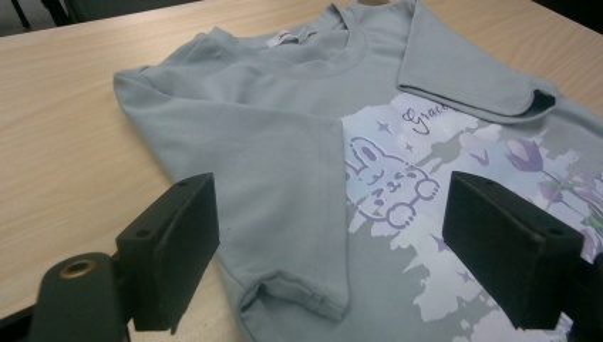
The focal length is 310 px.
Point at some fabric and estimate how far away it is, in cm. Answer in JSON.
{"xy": [283, 110], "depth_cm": 24.3}
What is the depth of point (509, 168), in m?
0.234
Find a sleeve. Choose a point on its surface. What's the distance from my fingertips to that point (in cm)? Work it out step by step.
Where the fingertips would meet: at (328, 191), depth ≈ 11.4 cm
Sleeve: at (451, 73), depth ≈ 30.8 cm
Ahead = object depth − fingertip depth = 30.8 − 11.4 = 19.4 cm
Right of the fingertips ≈ 14.0 cm
Down from the fingertips ≈ -10.5 cm
Total distance = √(ahead² + right² + down²) = √(19.4² + 14.0² + (-10.5)²) = 26.1 cm
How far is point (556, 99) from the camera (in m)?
0.256
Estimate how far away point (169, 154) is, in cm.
19.5
